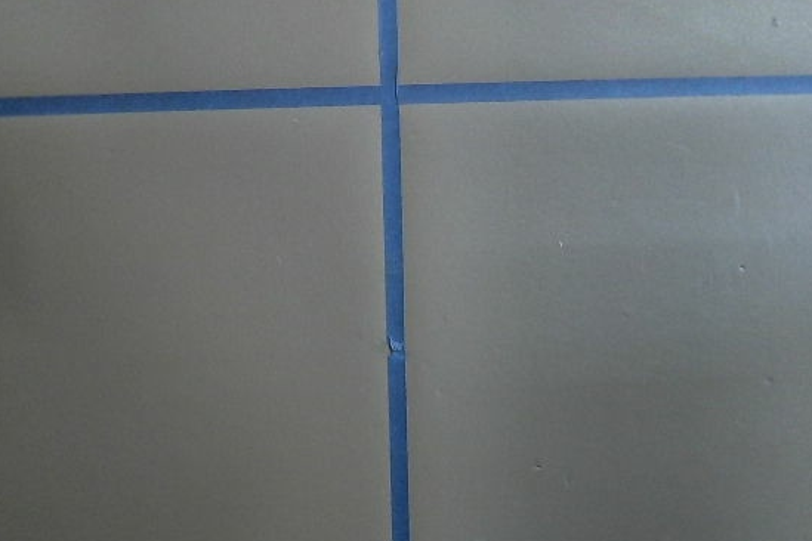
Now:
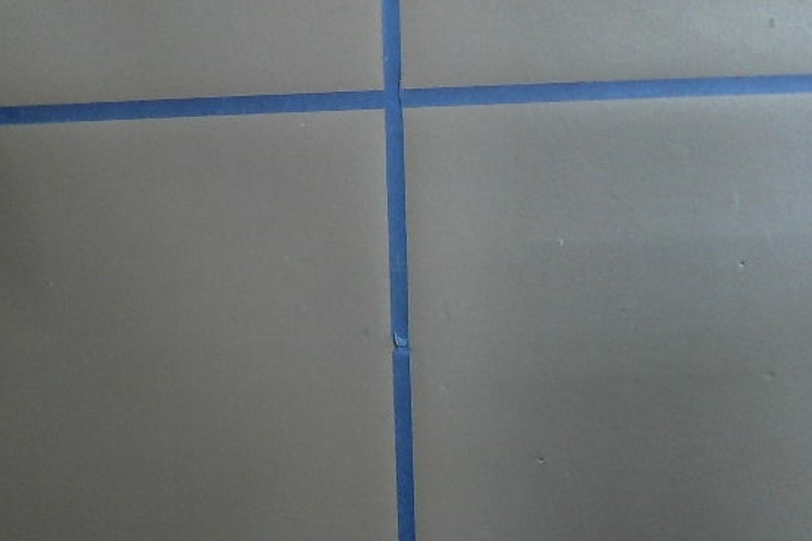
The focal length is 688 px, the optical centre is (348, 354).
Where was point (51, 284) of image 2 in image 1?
[31, 285]
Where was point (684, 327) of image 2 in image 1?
[683, 332]
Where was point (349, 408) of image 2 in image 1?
[343, 414]
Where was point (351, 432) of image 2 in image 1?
[344, 439]
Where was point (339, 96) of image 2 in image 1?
[333, 92]
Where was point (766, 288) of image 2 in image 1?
[766, 293]
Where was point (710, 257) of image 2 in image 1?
[710, 261]
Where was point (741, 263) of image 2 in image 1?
[741, 267]
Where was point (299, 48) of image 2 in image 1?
[292, 40]
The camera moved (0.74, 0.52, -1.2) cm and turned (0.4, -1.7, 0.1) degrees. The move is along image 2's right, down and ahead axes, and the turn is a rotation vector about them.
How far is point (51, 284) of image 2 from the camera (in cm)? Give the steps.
Match in image 1: (31, 285)
Lens distortion: small
Without the rotation = (31, 285) rotated by (-0.4, 1.7, -0.1) degrees = (56, 291)
Disparity in y = 291 - 284 = 7 px, too small to triangulate
Depth ≈ 38.5 cm
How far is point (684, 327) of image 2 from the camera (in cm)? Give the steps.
Match in image 1: (683, 332)
Lens distortion: small
Without the rotation = (683, 332) rotated by (-0.4, 1.7, -0.1) degrees = (709, 336)
Disparity in x = 709 - 684 = 25 px
Pixels from centre = 709 - 348 = 361 px
Depth = (focal length * move right - pixels from centre * move ahead) / disparity = (688 * 0.74 - 361 * (-1.2)) / 25 = (509.12 - (-433.2)) / 25 = 942.32 / 25 = 37.7 cm
